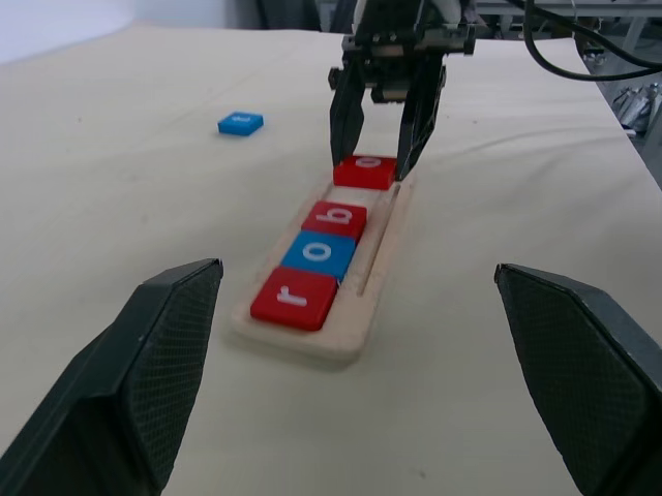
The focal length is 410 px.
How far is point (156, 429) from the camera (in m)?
0.065
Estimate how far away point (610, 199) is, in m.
0.286
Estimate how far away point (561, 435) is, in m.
0.075
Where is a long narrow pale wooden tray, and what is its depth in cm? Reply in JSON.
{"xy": [341, 340], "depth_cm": 18.2}
